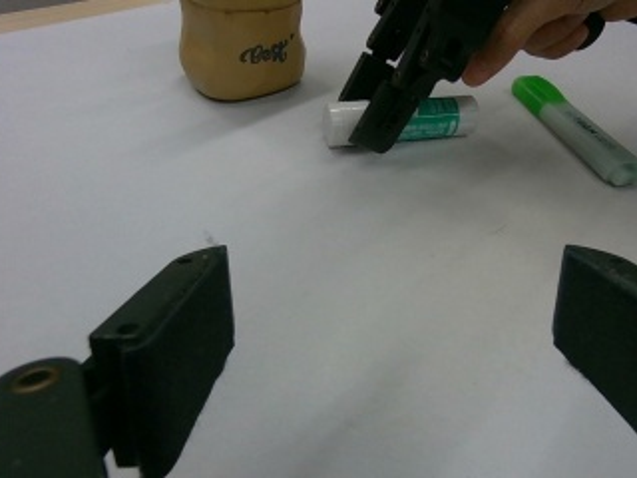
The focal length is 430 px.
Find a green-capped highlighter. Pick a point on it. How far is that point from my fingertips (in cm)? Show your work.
Where the fingertips would meet: pixel (397, 267), depth ≈ 11.4 cm
Green-capped highlighter: pixel (580, 128), depth ≈ 28.6 cm
Forward = object depth - fingertip depth = 28.6 - 11.4 = 17.2 cm
Right of the fingertips ≈ 13.6 cm
Down from the fingertips ≈ -8.1 cm
Straight-line distance = √(forward² + right² + down²) = √(17.2² + 13.6² + (-8.1)²) = 23.4 cm
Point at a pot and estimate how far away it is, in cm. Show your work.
Pixel: (241, 50)
Edge pixels: (180, 50), (303, 50)
Span in the image = 303 - 180 = 123 px
Real span ≈ 7.9 cm
Distance from the camera = focal length · real span / span in the image = 430 · 7.9 / 123 = 27.6 cm
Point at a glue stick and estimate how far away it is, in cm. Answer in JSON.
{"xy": [436, 118], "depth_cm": 26.7}
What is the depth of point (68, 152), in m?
0.240
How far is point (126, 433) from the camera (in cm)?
6.7
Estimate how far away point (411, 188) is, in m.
0.249
